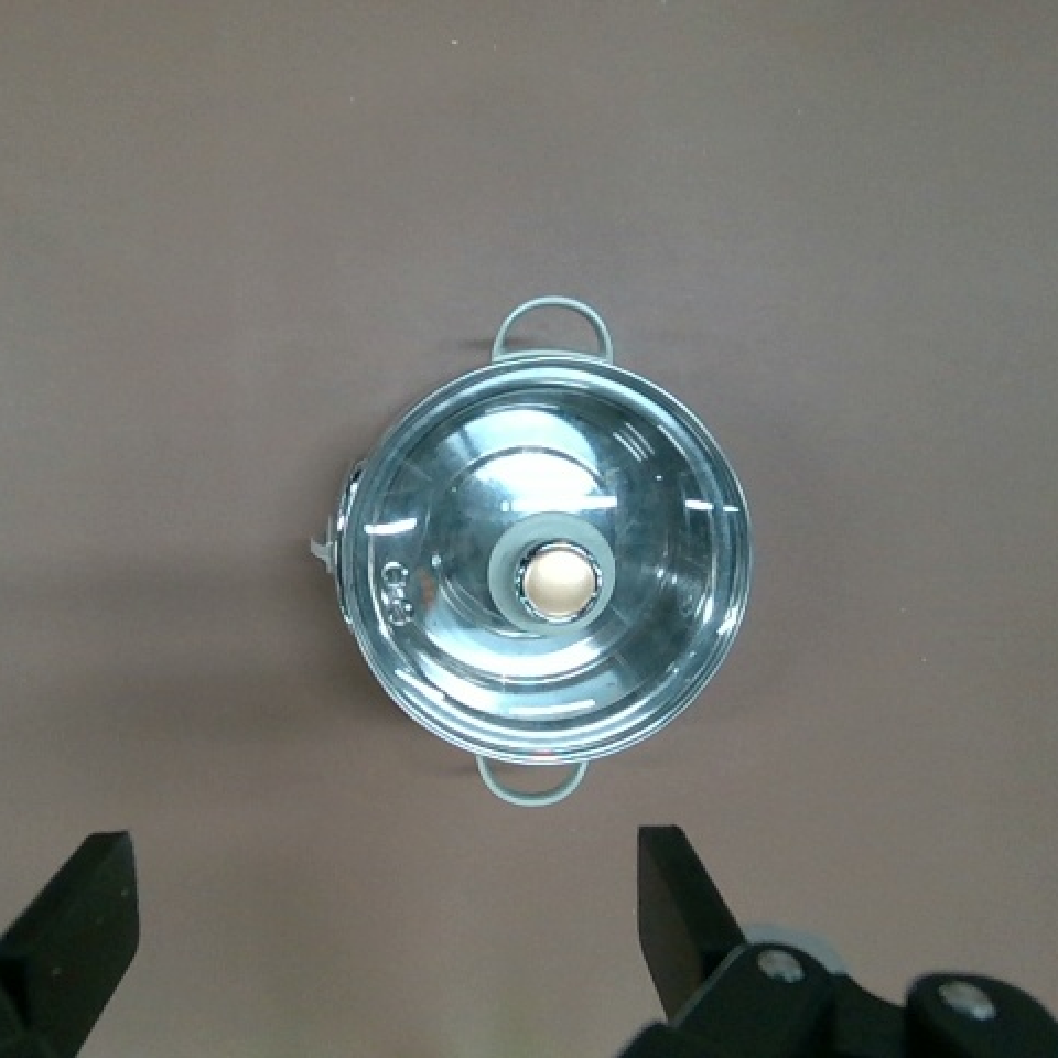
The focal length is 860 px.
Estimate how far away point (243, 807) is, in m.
0.648
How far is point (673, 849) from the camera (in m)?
0.136
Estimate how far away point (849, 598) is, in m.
0.637
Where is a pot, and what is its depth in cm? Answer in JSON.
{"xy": [534, 549], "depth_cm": 45.4}
